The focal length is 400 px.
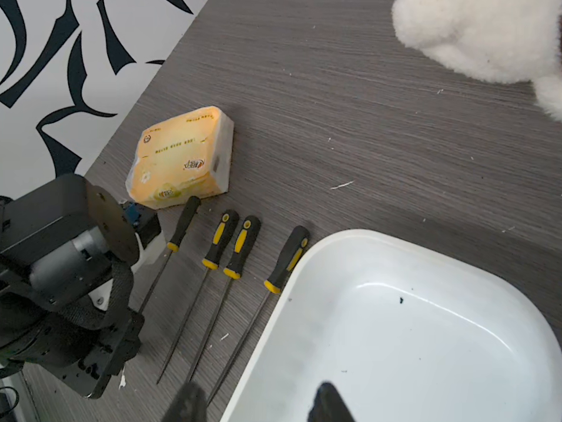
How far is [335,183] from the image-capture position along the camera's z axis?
1.286ft

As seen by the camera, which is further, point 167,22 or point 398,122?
point 167,22

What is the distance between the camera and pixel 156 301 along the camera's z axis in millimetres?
452

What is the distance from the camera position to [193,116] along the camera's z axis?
48.0cm

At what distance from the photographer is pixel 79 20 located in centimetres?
59.7

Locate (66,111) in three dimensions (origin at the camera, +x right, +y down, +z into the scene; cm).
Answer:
(-36.0, -15.7, 63.6)

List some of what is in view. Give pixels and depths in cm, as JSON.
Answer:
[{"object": "storage box", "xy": [424, 369], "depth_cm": 29.0}]

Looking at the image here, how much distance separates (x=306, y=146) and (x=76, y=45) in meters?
0.442

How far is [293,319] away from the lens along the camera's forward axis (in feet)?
0.988

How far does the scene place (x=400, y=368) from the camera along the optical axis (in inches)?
11.72

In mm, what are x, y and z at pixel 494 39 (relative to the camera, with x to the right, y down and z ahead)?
(154, -117, 283)

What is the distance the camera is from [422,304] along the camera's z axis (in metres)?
0.306

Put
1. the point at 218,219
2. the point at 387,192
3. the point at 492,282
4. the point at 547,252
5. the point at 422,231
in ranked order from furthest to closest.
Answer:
the point at 218,219 → the point at 387,192 → the point at 422,231 → the point at 547,252 → the point at 492,282

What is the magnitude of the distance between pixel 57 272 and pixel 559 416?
0.266 metres

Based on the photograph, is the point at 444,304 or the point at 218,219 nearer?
the point at 444,304

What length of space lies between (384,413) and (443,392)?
0.043 m

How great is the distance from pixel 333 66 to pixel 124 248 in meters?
0.320

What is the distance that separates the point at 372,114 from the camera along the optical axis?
1.325 feet
